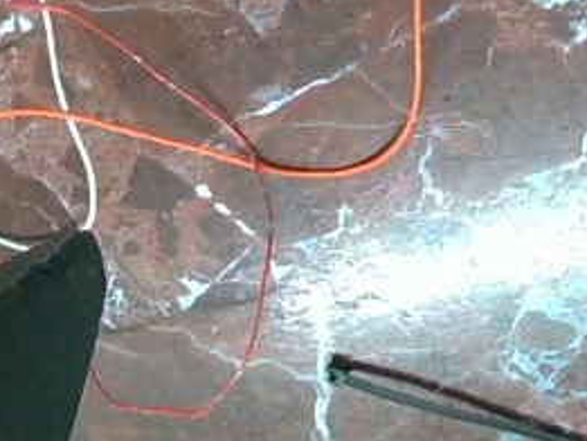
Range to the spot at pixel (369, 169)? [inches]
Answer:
11.7 inches.
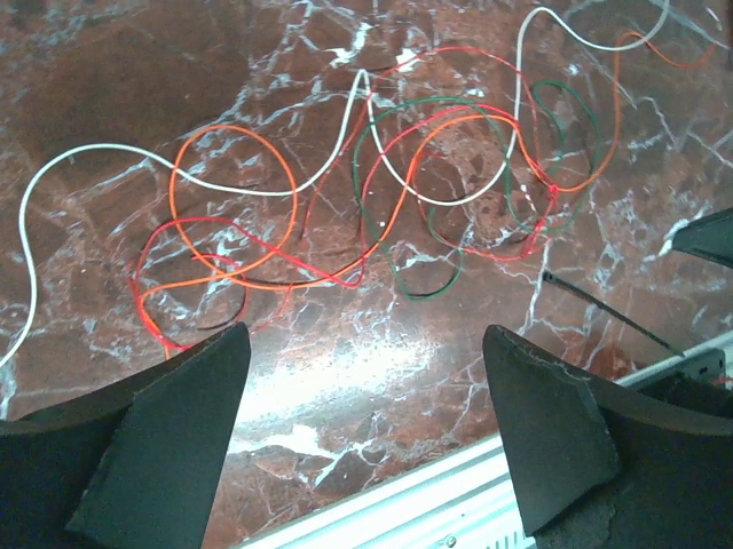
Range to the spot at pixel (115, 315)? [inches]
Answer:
10.6 inches.
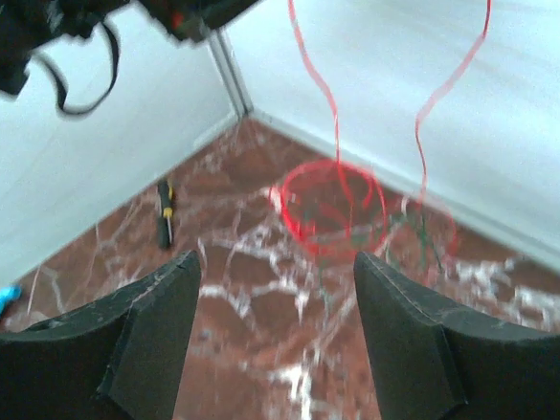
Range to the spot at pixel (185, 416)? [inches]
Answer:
16.6 inches.
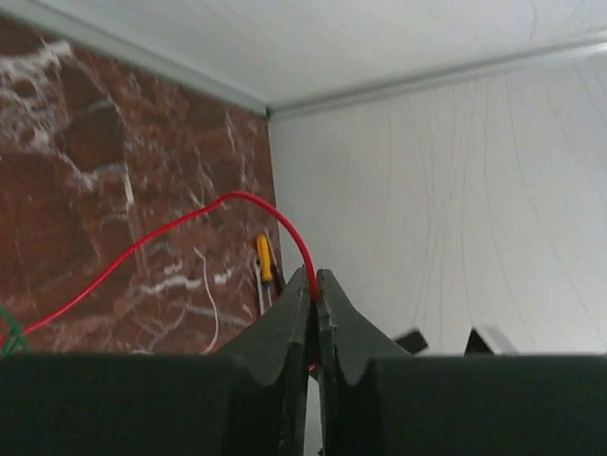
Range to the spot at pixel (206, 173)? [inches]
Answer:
26.8 inches.
